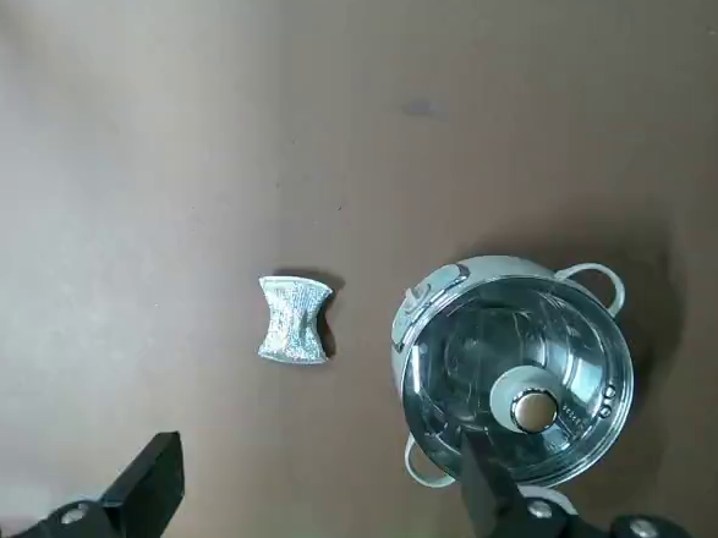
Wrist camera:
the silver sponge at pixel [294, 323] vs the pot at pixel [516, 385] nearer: pot
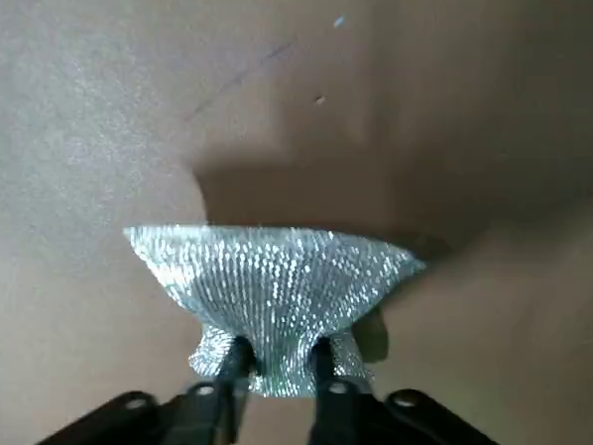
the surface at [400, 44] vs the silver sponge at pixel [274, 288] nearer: surface at [400, 44]
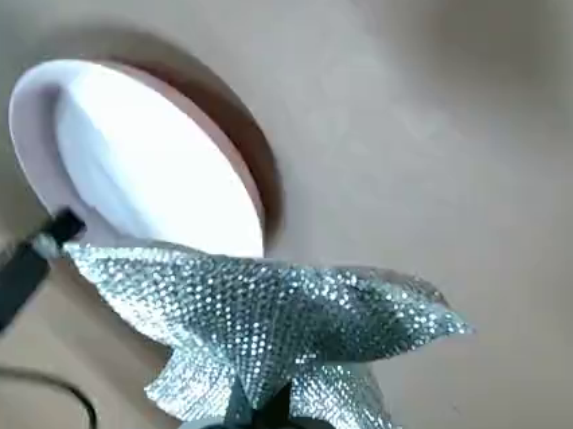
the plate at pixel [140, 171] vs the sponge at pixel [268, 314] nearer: sponge
